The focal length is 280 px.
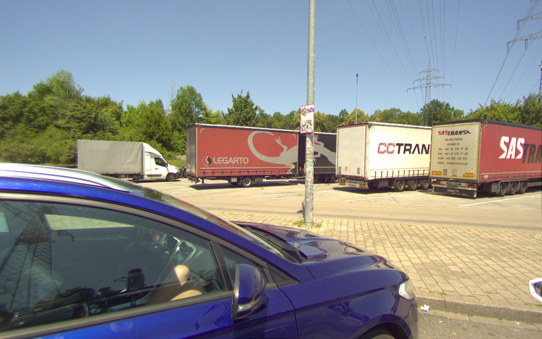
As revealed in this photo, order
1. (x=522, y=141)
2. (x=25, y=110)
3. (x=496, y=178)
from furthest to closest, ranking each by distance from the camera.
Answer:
(x=25, y=110) → (x=522, y=141) → (x=496, y=178)

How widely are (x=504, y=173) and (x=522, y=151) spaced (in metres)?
2.56

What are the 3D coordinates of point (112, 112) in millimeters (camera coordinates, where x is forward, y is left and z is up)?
(44275, 25567, 9081)

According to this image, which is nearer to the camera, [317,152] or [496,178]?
[496,178]

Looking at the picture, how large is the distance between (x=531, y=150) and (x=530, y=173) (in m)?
1.36

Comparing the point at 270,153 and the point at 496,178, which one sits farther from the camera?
the point at 270,153

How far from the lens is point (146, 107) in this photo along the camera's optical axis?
3782 centimetres

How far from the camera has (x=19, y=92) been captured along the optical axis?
1596 inches

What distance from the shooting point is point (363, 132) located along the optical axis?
612 inches

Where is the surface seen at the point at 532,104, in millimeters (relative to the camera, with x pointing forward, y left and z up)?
(35913, -33534, 8379)

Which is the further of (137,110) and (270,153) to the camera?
(137,110)

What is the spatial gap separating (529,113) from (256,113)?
36972mm

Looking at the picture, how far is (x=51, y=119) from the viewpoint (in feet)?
140

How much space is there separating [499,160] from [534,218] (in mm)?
8186

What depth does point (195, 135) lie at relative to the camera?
17.2 meters

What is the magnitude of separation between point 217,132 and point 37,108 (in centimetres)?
4131

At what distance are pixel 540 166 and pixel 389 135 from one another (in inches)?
433

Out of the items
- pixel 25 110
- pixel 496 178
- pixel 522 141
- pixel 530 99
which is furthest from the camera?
pixel 25 110

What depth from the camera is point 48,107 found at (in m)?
42.3

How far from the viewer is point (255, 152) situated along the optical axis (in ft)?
63.6

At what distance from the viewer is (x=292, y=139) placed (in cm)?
2099

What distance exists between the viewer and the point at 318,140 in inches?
874

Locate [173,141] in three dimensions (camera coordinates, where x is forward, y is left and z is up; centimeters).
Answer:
(4111, 1480, 419)
